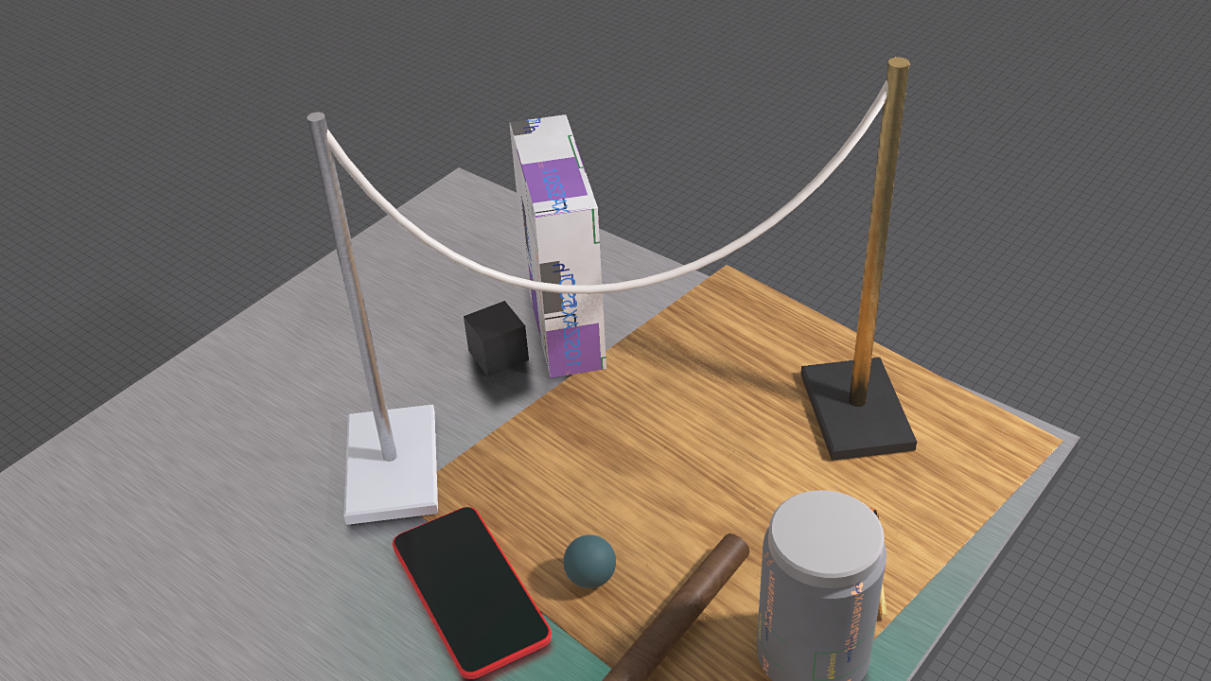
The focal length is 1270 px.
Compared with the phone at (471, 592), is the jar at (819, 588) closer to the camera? Yes.
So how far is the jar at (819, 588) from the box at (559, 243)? Around 0.41 m.
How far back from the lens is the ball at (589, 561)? Around 1.01 m.
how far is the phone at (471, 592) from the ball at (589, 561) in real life Around 0.10 m.
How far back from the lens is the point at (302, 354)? Around 1.27 m.
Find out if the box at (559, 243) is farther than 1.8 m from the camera No.
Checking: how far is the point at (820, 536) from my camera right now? Around 0.88 m.
